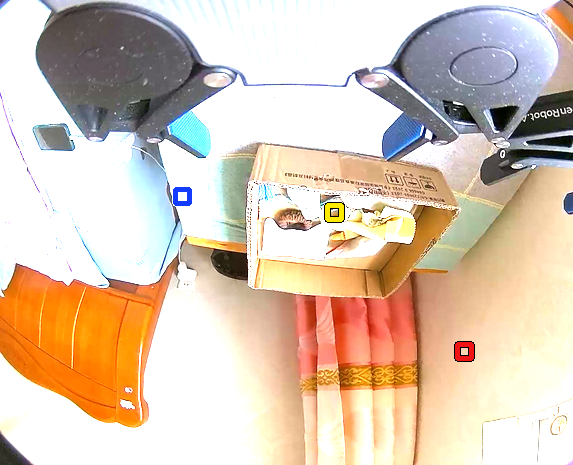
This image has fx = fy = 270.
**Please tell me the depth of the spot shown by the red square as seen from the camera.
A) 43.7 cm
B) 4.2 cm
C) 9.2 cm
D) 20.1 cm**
A) 43.7 cm

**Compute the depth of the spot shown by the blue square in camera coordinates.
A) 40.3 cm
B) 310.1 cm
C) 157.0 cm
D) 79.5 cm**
A) 40.3 cm

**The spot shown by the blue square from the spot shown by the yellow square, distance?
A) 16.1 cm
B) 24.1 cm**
B) 24.1 cm

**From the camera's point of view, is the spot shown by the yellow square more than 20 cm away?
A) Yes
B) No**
A) Yes

